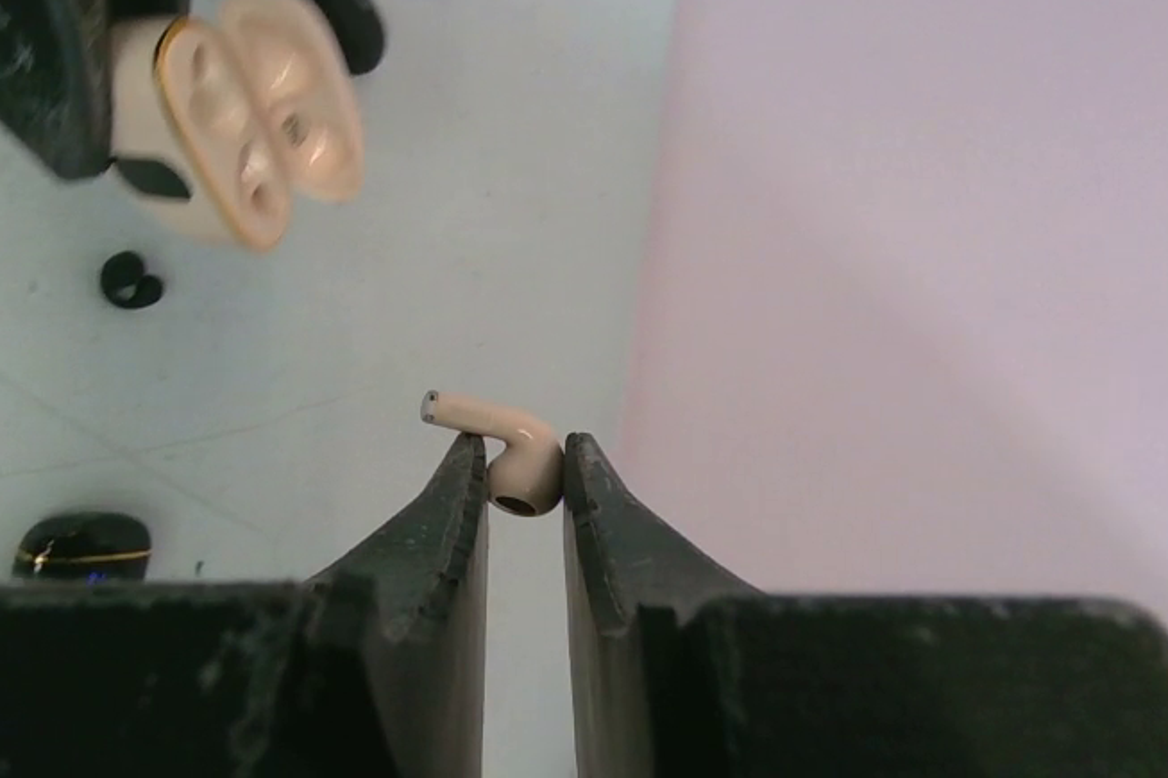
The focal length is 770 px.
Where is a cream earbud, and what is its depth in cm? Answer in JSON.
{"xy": [524, 469], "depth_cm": 14.4}
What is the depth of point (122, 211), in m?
0.32
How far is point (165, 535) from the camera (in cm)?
36.6
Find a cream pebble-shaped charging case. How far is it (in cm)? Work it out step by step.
Pixel: (235, 111)
Edges: (115, 158), (353, 93)
Span in pixels = sqrt((353 - 115)**2 + (158 - 93)**2) = 247 px
Real span ~ 5.1 cm
Distance from the camera = focal length * real span / span in pixels = 770 * 5.1 / 247 = 15.9 cm
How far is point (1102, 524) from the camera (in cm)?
55.0
